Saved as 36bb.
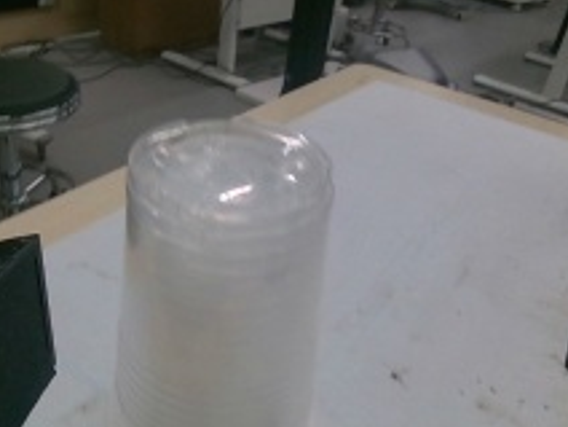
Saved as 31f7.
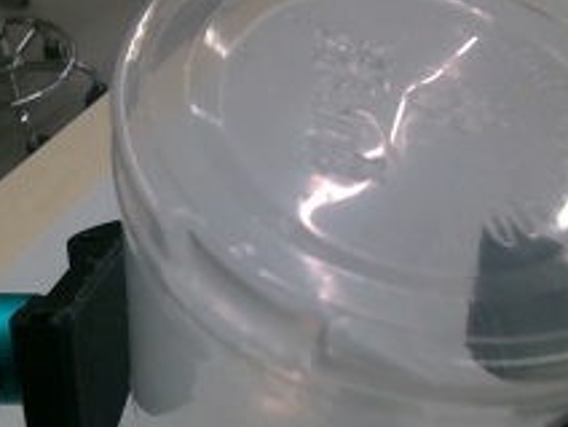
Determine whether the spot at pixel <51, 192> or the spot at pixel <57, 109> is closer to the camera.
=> spot at pixel <51, 192>
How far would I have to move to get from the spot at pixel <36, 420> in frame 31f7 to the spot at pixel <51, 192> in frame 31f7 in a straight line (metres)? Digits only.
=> 0.358
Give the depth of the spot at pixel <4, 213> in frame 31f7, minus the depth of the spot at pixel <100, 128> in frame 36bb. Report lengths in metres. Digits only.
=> -1.705
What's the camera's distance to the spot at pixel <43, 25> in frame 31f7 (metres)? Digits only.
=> 1.428
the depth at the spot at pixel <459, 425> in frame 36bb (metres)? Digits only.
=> 0.313
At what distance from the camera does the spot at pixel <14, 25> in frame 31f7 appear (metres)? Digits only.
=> 1.438
